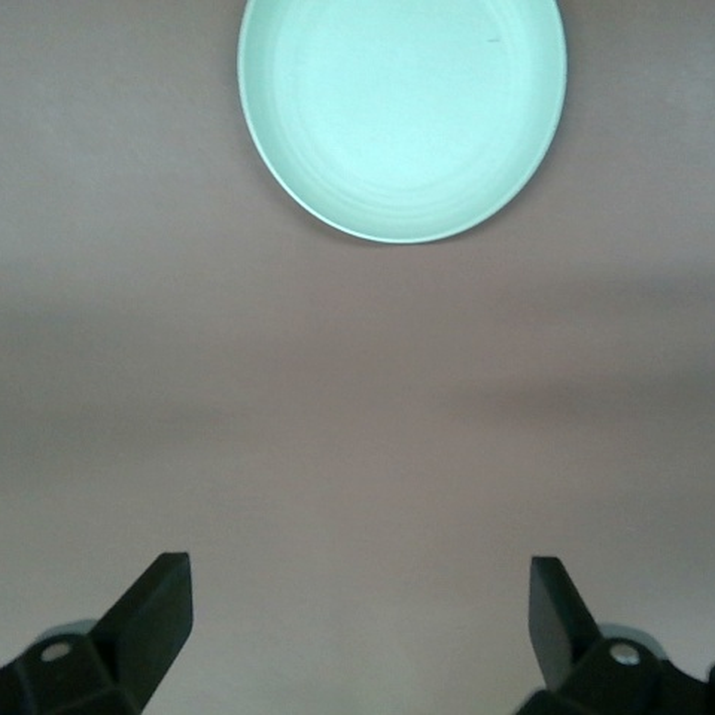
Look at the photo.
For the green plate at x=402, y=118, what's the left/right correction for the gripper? 12 mm to the right
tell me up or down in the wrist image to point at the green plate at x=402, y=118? up
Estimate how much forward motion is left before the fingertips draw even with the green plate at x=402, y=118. 285 mm
